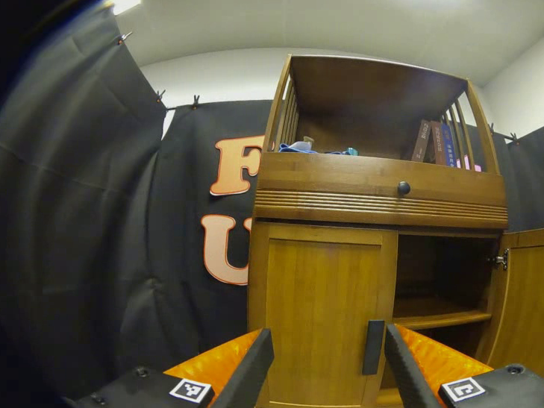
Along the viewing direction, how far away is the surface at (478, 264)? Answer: approximately 41.4 centimetres
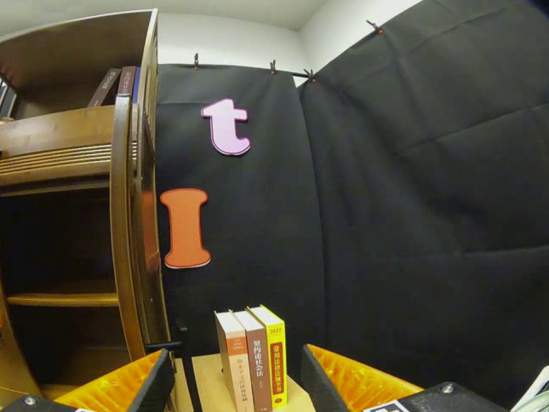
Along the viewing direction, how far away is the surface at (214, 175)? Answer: approximately 105.8 centimetres
